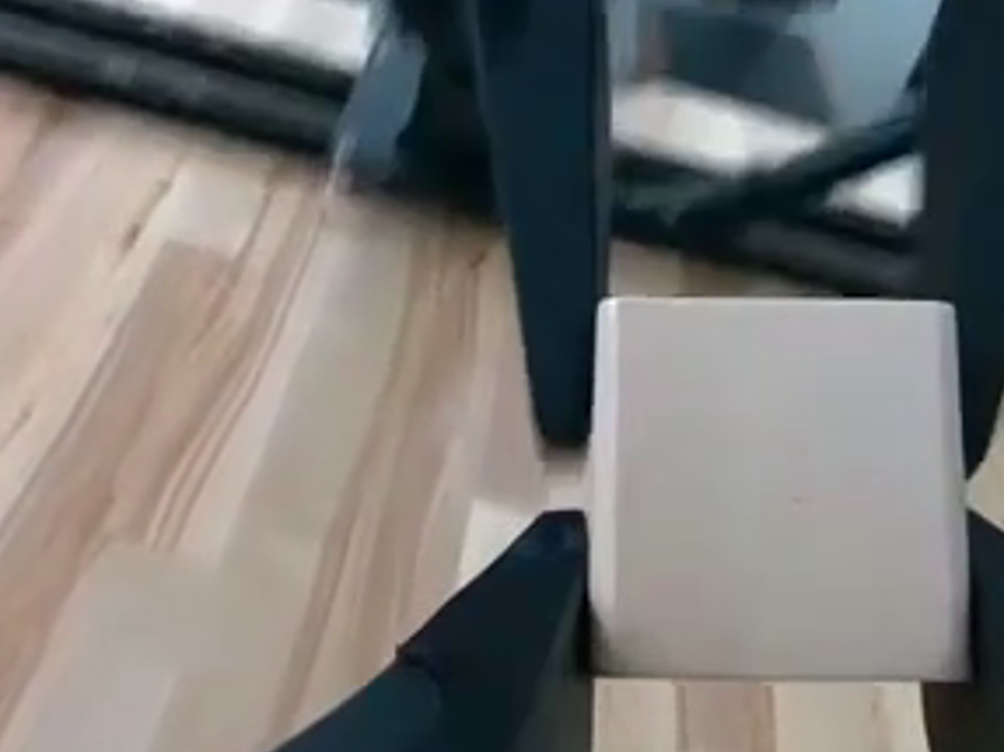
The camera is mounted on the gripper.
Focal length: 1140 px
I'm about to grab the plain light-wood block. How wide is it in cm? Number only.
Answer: 3.0
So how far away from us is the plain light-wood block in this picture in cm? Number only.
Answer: 9.1
